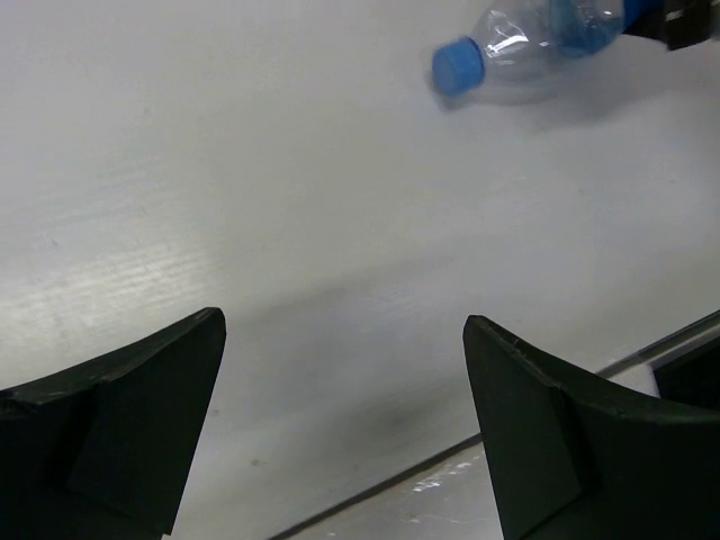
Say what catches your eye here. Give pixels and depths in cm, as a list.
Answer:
- table (225, 169): 26.6 cm

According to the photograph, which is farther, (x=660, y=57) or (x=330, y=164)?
(x=660, y=57)

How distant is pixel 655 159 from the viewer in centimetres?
37.1

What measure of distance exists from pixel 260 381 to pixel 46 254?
0.135 metres

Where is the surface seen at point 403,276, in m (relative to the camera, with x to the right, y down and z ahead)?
(0.029, 0.001, 0.295)

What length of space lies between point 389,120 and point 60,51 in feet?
0.645

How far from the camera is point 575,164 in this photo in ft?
1.131

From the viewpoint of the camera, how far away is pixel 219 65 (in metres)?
0.269

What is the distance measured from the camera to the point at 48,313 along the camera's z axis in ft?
0.765

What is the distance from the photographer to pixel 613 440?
6.2 centimetres

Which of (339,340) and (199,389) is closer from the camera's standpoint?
(199,389)

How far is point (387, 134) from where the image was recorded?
0.981 feet

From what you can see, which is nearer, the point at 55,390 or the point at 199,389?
the point at 55,390

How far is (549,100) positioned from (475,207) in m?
0.113

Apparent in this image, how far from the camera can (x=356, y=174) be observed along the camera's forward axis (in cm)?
29.0

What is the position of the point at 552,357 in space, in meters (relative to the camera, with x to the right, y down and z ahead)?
(0.045, 0.019, 0.103)

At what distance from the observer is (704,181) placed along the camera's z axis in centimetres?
38.7

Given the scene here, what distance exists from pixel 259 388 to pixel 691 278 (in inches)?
14.43
